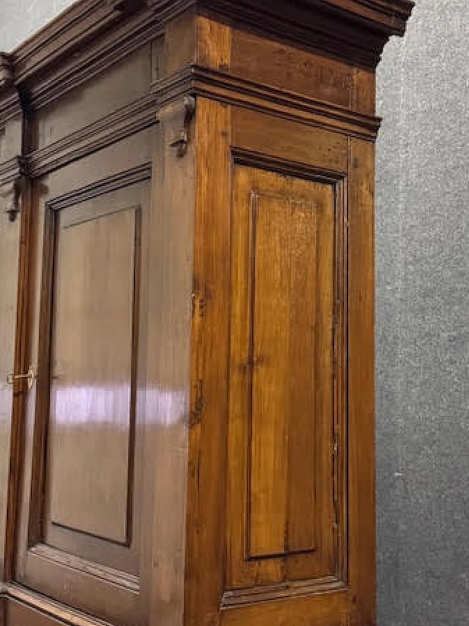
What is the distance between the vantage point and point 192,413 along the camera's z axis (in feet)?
5.41

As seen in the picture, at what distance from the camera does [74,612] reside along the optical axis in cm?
200

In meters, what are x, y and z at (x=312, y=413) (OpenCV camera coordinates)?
(0.16, 0.21, 1.85)

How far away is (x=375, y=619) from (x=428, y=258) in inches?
39.7

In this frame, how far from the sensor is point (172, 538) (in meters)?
1.66

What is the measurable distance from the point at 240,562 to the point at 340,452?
326 mm

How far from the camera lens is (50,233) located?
2.26 meters

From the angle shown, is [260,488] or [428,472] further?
[428,472]

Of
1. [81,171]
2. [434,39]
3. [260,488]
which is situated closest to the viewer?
[260,488]

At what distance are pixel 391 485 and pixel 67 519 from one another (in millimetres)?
960

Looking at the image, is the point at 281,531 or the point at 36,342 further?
the point at 36,342

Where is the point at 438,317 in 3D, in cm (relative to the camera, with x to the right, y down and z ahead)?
(55, 1, 246)

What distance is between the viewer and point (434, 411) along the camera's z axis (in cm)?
245

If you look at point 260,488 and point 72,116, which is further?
point 72,116

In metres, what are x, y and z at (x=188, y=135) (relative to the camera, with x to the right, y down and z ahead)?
(-0.09, -0.34, 1.72)

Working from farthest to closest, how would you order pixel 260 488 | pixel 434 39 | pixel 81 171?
pixel 434 39 → pixel 81 171 → pixel 260 488

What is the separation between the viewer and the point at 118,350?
195 centimetres

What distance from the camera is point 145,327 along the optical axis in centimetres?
188

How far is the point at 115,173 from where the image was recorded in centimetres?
200

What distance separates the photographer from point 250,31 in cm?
179

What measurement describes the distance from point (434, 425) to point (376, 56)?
1006 millimetres

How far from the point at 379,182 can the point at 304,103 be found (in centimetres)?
88

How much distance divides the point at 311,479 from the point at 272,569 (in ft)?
0.64
